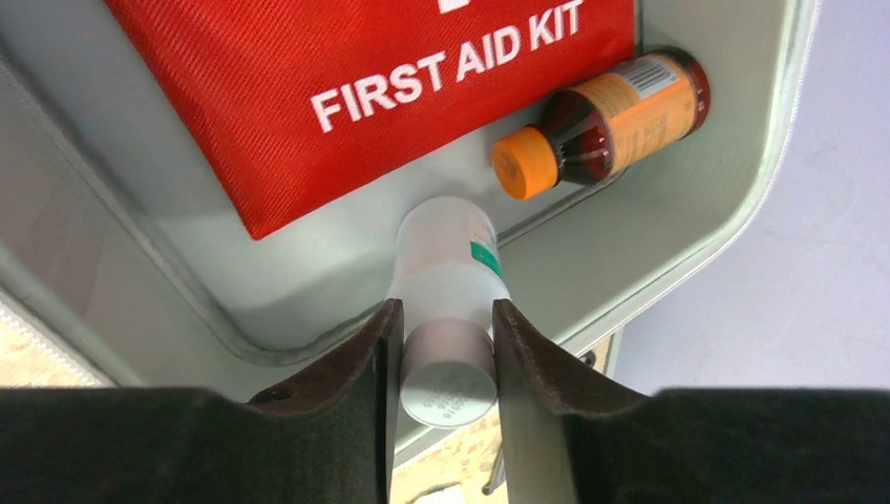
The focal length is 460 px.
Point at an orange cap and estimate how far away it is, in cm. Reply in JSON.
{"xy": [524, 158], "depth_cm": 18.5}
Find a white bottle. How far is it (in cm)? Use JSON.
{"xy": [449, 286], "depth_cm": 14.7}
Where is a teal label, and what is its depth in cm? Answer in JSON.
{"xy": [480, 252], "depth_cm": 16.7}
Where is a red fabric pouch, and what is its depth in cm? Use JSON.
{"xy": [322, 88], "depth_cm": 14.9}
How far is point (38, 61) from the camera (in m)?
0.126
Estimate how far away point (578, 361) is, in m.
0.092
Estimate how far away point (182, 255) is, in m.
0.168
